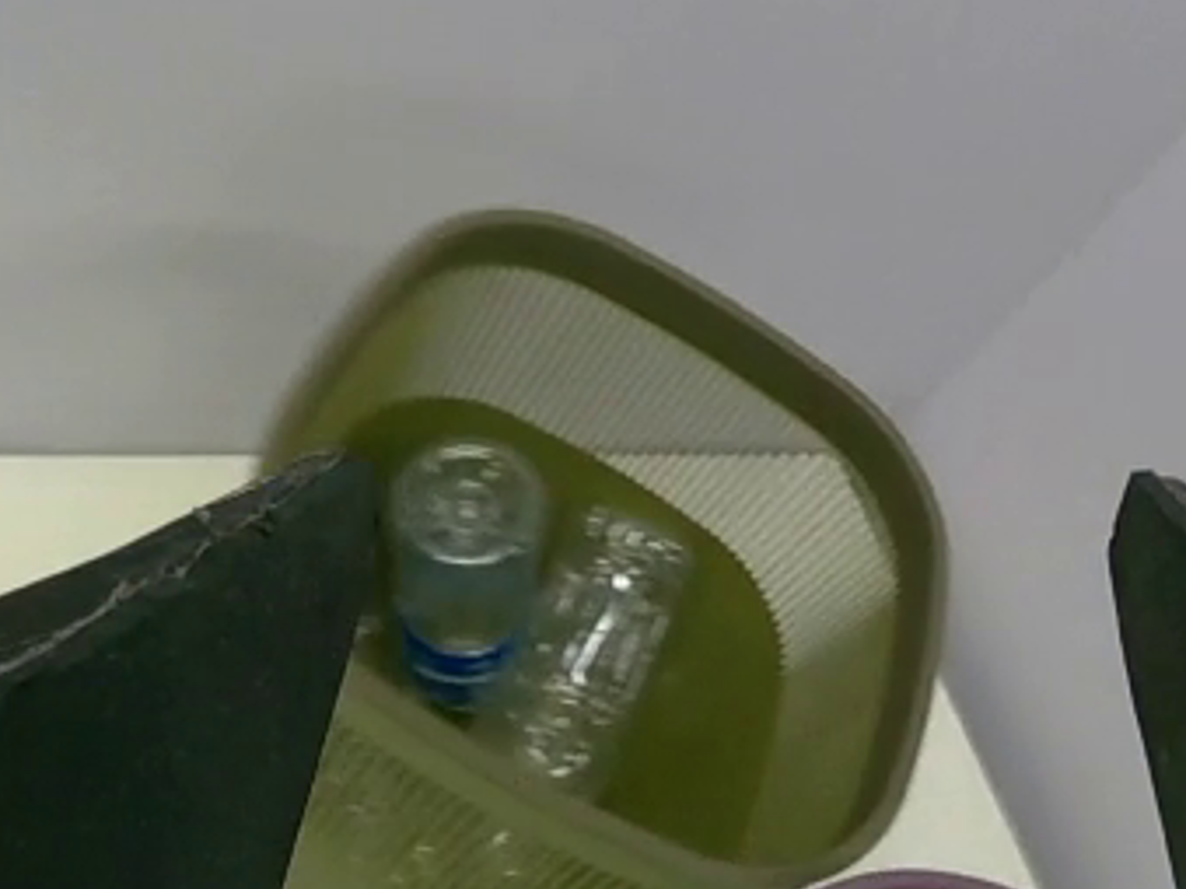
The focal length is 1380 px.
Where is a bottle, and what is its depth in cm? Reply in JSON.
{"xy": [463, 516], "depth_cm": 56.2}
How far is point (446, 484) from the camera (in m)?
0.56
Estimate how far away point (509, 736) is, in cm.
60.8
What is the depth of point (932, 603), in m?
0.54
